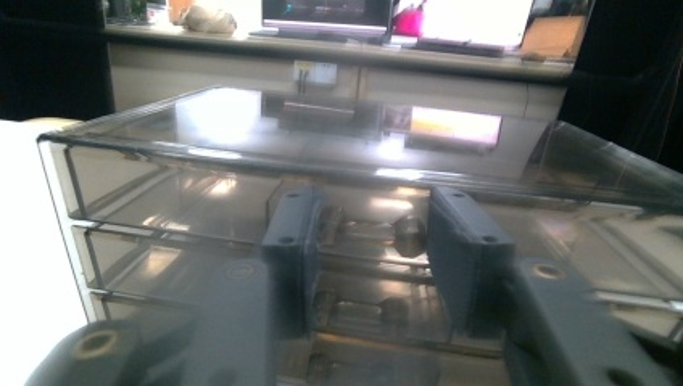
Input: distance from the drawer handle at (x=371, y=225) to the spot at (x=36, y=26) in cm? Round it.
Output: 150 centimeters
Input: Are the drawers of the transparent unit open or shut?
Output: The drawers appear to be shut.
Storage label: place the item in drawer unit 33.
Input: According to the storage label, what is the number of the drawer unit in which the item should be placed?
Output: The item should be placed in drawer unit 33.
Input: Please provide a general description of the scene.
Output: A transparent, smoky-tinted drawer unit stands in front of the camera, with the dark grey jaws of a gripper extended towards it. Behind the unit, bright screens and assorted items rest on a ledge, and dark areas border the background on both sides.
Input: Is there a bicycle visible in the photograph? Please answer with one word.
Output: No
